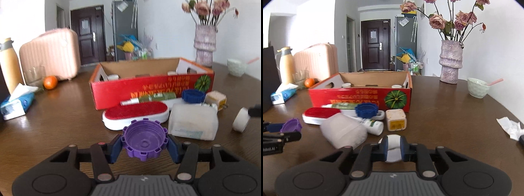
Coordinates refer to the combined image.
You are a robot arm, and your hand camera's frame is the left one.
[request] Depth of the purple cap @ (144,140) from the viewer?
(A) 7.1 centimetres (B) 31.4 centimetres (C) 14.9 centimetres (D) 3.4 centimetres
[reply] C
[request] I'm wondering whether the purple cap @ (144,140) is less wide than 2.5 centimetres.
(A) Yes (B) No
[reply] B
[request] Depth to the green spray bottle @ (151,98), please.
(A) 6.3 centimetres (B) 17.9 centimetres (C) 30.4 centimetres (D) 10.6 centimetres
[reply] C
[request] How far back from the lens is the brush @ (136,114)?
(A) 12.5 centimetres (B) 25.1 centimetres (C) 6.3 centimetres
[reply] B
